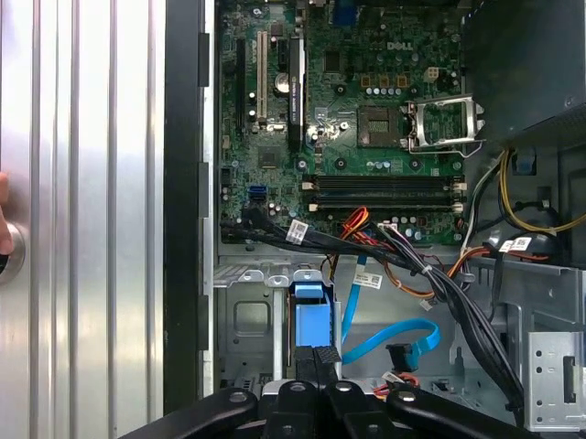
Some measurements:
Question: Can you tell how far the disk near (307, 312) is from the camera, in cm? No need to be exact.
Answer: 22cm.

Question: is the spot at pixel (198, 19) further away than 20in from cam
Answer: No.

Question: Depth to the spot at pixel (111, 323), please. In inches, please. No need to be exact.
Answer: 15in.

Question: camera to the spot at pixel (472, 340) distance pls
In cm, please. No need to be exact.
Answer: 26cm.

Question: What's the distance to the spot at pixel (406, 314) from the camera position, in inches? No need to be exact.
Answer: 15in.

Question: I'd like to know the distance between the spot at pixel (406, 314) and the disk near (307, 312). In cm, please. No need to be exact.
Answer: 20cm.

